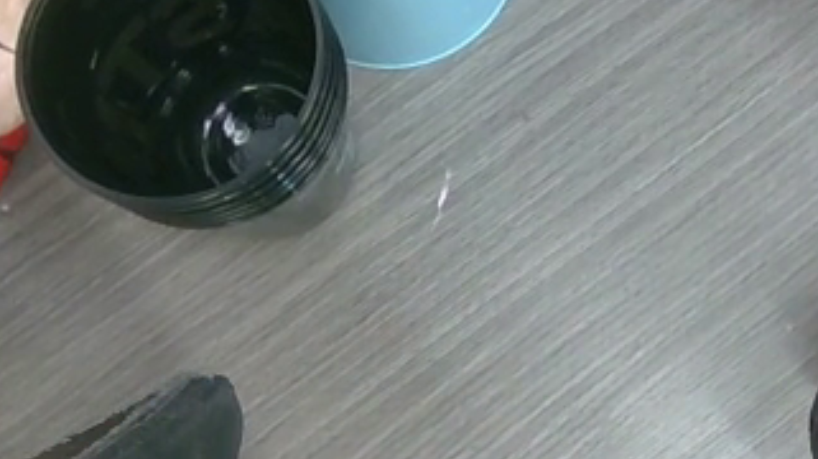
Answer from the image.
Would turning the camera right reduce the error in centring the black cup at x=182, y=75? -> no
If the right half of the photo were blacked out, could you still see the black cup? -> yes
